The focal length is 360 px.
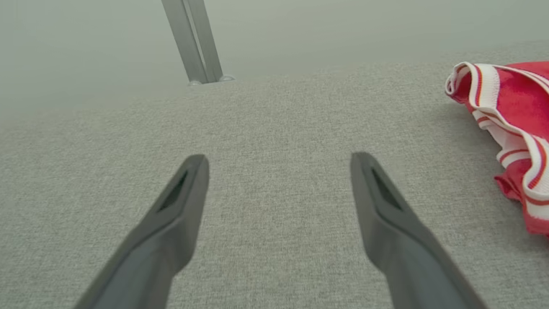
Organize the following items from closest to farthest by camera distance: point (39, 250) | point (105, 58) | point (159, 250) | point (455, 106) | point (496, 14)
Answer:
1. point (159, 250)
2. point (39, 250)
3. point (455, 106)
4. point (496, 14)
5. point (105, 58)

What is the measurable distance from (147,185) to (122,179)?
0.092ft

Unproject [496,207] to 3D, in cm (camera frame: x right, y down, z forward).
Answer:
(13.5, 3.2, 22.0)

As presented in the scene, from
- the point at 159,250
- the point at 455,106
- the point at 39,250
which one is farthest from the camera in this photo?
the point at 455,106

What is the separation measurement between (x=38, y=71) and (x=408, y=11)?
0.78 m

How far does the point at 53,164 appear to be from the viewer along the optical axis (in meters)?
0.33

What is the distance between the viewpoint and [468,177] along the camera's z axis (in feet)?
0.79

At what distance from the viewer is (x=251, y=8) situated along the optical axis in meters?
0.66

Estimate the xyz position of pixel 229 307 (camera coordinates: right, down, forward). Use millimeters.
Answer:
(-25, 83, 195)

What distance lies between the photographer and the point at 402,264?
0.248 ft

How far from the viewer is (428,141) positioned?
0.908 ft

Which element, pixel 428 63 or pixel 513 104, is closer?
pixel 513 104

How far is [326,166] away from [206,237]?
101 millimetres

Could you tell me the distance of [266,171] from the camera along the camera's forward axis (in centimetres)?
27.3

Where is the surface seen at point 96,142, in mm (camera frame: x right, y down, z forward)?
(-179, -12, 347)

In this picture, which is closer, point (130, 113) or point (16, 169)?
point (16, 169)

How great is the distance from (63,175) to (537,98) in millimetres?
381

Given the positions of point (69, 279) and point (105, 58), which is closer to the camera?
point (69, 279)

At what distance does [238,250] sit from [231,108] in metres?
0.18

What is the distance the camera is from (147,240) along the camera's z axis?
7.6 cm

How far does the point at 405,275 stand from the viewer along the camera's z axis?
0.07 metres

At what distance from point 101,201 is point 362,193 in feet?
0.79

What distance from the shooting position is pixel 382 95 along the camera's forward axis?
342 millimetres
